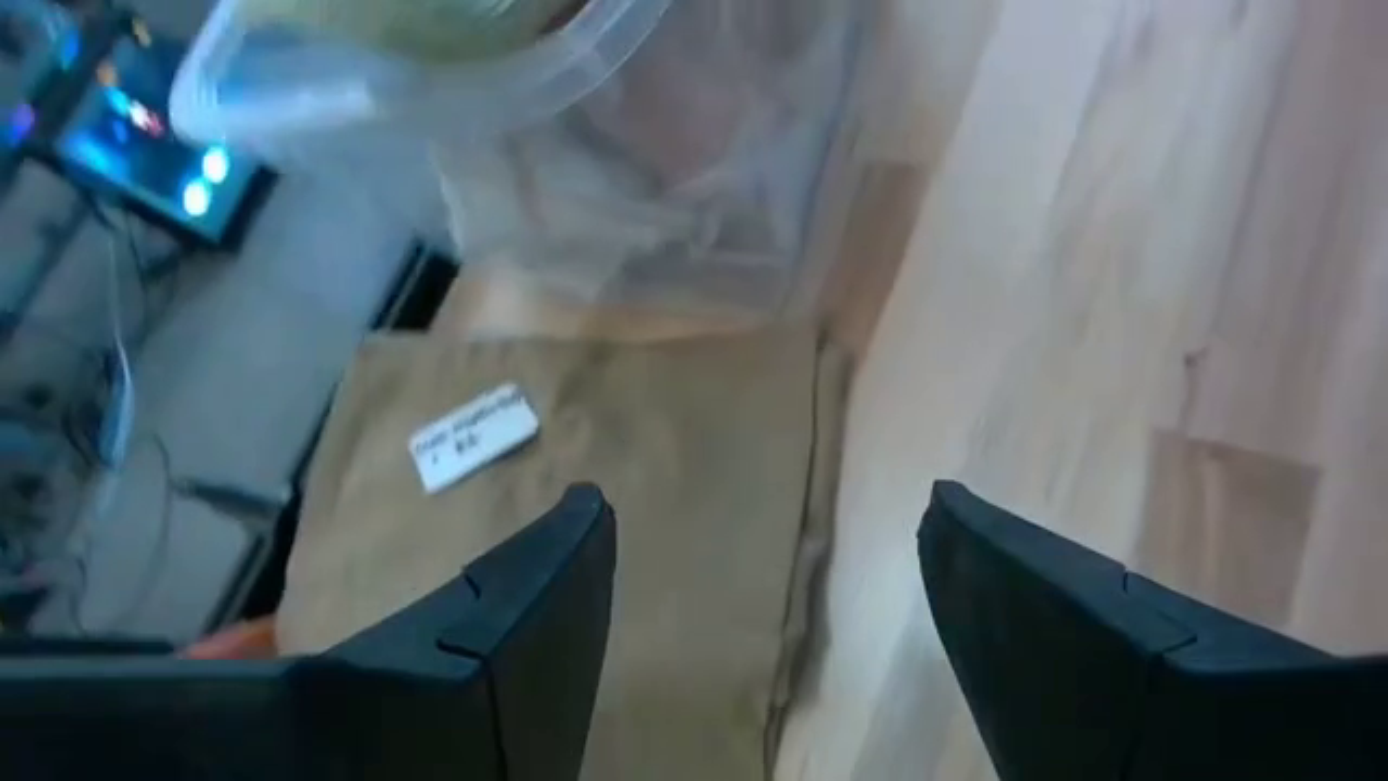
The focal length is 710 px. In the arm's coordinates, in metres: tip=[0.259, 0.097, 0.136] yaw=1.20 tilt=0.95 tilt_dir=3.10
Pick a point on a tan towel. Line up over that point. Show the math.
Tan towel: pixel (690, 421)
Where the gripper would land: (911, 663)
Offset right in the image ≈ -0.066 m
Offset up in the image ≈ 0.087 m
Image right, in the arm's axes = (cos(yaw), sin(yaw)) = (cos(1.20), sin(1.20)) = (0.362, 0.932)
Image up, in the arm's axes = (-sin(yaw), cos(yaw)) = (-0.932, 0.362)
Move = offset right × image right + offset up × image up = -0.066 × (0.362, 0.932) + 0.087 × (-0.932, 0.362) = (-0.105, -0.030) m
Target = tip + move = (0.259, 0.097) + (-0.105, -0.030) = (0.154, 0.067) m
Distance to move = √((-0.105)² + (-0.030)²) = 0.109 m
Lined up before the move (within 0.02 m)? 0.109 ≥ 0.02, so no
